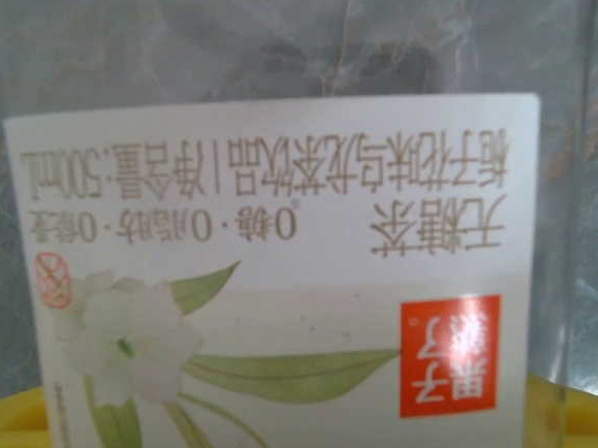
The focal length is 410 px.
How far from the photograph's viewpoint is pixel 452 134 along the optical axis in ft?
0.13

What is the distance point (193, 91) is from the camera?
9.0 centimetres

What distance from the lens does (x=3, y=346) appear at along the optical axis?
0.10 metres

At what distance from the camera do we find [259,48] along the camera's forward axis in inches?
3.45

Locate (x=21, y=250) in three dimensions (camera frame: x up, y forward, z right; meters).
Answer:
(-0.006, 0.098, -0.067)

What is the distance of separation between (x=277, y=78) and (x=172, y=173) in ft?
0.18

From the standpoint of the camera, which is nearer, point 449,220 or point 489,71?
point 449,220

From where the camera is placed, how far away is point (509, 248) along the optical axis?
40 mm

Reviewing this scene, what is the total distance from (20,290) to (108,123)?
80 mm

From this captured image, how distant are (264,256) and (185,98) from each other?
62 millimetres

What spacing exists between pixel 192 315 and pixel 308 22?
0.07 metres

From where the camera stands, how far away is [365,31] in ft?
0.28

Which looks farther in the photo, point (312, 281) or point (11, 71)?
point (11, 71)

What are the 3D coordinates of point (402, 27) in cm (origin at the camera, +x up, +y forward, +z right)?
(4.1, 8.5, 2.2)

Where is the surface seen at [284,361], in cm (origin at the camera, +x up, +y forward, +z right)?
(-1.4, 4.1, -0.1)

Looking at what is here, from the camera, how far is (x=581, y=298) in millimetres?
90

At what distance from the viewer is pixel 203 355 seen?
0.04 metres

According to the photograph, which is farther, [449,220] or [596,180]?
[596,180]

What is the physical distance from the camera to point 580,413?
0.07 m

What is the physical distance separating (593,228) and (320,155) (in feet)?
0.26

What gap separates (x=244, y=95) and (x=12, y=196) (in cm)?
6.0
